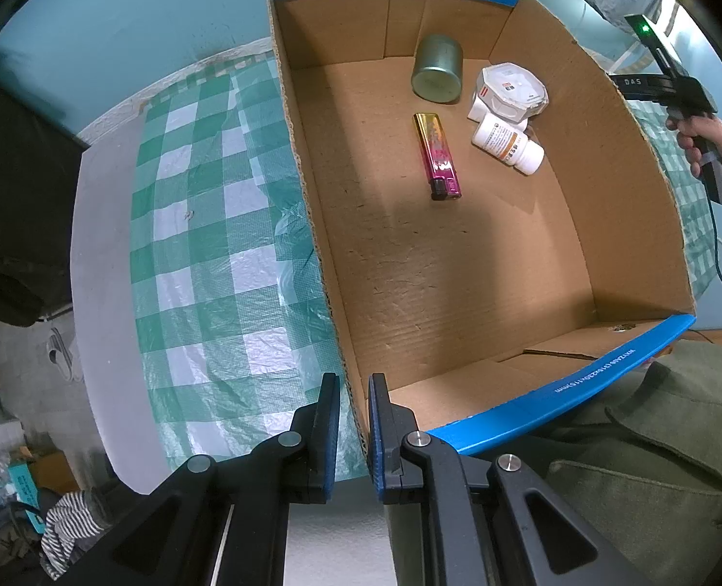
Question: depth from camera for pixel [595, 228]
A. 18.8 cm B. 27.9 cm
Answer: A. 18.8 cm

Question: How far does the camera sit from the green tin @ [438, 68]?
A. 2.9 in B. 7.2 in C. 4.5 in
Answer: B. 7.2 in

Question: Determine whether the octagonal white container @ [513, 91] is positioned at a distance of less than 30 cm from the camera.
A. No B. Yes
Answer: B. Yes

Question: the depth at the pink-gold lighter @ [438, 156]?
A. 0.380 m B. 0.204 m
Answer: B. 0.204 m

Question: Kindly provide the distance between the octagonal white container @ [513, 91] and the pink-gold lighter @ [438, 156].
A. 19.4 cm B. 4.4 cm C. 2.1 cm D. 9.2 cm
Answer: D. 9.2 cm

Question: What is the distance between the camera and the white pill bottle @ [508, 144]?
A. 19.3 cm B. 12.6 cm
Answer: A. 19.3 cm

